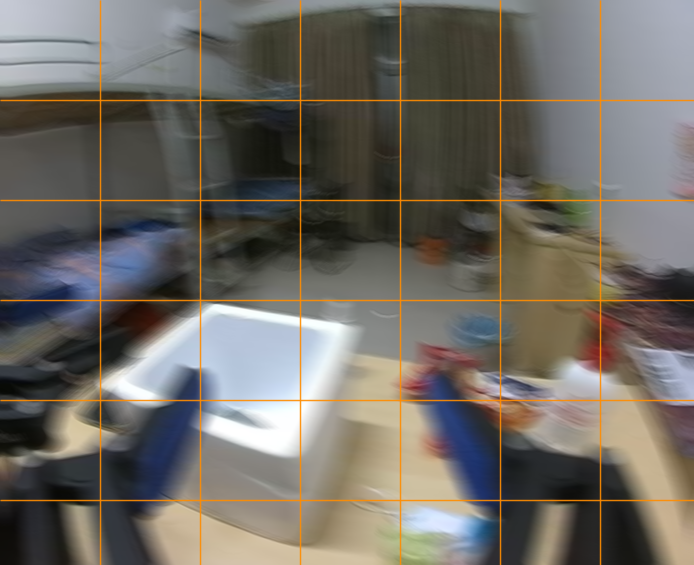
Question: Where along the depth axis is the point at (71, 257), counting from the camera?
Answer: Looking through the camera, the point at (71, 257) is about 1.19 m away.

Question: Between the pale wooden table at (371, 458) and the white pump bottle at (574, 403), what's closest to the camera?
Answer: Of the pale wooden table at (371, 458) and the white pump bottle at (574, 403), the camera is closer to the white pump bottle.

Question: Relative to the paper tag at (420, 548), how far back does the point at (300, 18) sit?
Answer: From the camera, the point at (300, 18) is more distant than the paper tag at (420, 548) by 2.74 m.

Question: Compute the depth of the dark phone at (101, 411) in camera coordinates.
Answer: The depth of the dark phone at (101, 411) is 0.36 m.

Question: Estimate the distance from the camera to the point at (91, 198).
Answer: The photo places the point at (91, 198) at a depth of 1.92 m.

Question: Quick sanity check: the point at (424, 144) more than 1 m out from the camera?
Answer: yes

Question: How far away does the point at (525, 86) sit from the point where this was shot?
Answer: Along the camera's viewing axis, the point at (525, 86) is 2.64 m out.

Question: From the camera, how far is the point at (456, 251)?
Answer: Relative to the camera, the point at (456, 251) sits at a depth of 3.22 m.

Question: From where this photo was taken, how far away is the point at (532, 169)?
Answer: From the lens, the point at (532, 169) is about 2.91 m away.

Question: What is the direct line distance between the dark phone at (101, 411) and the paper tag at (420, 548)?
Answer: The 3D distance between the dark phone at (101, 411) and the paper tag at (420, 548) comes to 0.44 m.

